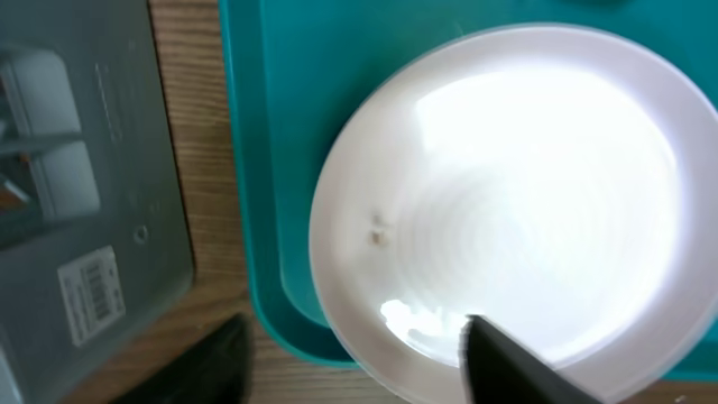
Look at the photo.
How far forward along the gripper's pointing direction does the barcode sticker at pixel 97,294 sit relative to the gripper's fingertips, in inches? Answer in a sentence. Along the tool axis, the barcode sticker at pixel 97,294 sits beyond the tool tip by 1.8 inches.
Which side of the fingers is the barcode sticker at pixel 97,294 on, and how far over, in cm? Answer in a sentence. The side-to-side move that centers the gripper on the barcode sticker at pixel 97,294 is 10.6 centimeters to the left.
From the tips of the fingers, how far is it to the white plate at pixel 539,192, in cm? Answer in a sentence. Measured from the fingertips, the white plate at pixel 539,192 is 11.9 centimeters away.
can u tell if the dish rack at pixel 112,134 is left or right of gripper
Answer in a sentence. Aligning the TCP with the dish rack at pixel 112,134 requires a shift to the left.
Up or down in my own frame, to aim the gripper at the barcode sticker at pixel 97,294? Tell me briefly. Go down.
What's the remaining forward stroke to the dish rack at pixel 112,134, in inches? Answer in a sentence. The fingertips would draw level with the dish rack at pixel 112,134 after a forward move of 3.1 inches.
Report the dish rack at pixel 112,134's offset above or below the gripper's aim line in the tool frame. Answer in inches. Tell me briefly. Move 1.3 inches up.
